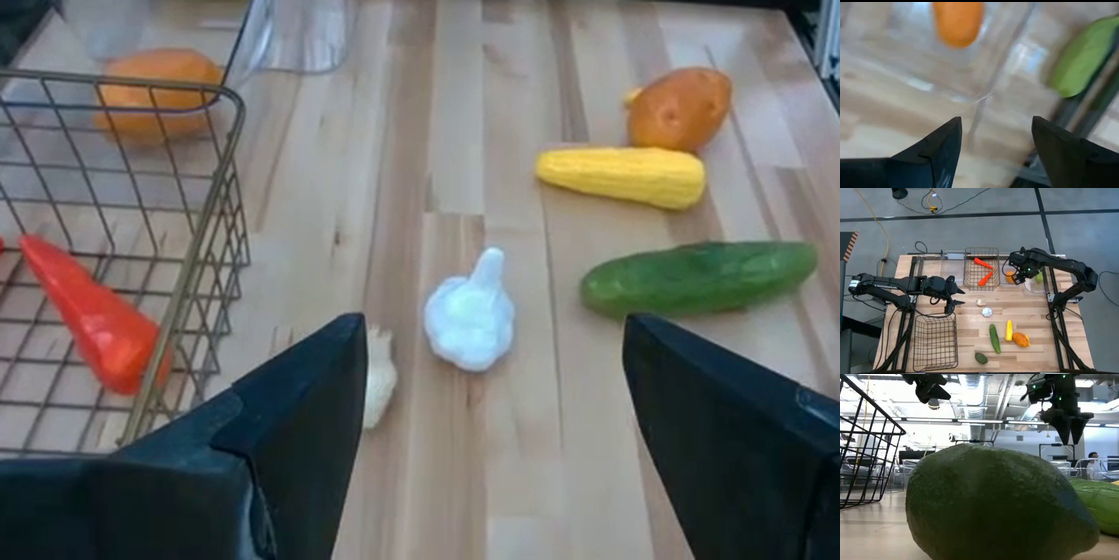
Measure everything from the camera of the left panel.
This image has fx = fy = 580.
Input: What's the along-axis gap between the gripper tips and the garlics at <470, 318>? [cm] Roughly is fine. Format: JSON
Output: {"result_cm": 20}
